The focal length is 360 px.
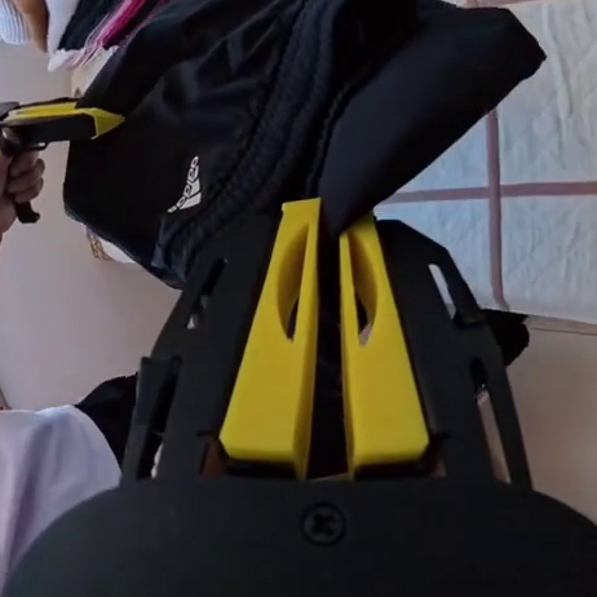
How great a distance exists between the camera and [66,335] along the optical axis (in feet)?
4.205

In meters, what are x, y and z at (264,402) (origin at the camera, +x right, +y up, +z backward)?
(-0.007, -0.020, -0.070)

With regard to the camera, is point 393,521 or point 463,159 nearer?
point 393,521

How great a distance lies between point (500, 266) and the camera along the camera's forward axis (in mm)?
331

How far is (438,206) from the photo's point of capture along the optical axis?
1.163 feet

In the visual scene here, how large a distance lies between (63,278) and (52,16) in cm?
97.9

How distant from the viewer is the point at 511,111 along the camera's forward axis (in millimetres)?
270

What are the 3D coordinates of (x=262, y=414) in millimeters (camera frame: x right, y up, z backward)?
(-7, -22, -68)

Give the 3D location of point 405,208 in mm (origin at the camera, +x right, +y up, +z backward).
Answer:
(120, 100, -384)

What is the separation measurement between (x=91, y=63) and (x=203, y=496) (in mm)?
1315

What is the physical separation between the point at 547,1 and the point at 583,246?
0.773ft

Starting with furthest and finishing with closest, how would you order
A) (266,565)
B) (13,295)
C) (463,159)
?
(13,295)
(463,159)
(266,565)

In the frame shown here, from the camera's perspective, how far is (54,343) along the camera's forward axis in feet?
4.121

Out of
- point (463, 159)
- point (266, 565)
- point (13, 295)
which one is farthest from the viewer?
point (13, 295)

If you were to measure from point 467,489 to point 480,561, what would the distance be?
12 millimetres

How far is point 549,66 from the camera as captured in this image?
228mm

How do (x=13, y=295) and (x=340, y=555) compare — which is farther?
(x=13, y=295)

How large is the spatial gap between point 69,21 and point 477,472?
0.902m

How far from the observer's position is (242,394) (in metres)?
0.072

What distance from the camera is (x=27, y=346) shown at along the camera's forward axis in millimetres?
1187

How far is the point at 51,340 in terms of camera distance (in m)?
1.243
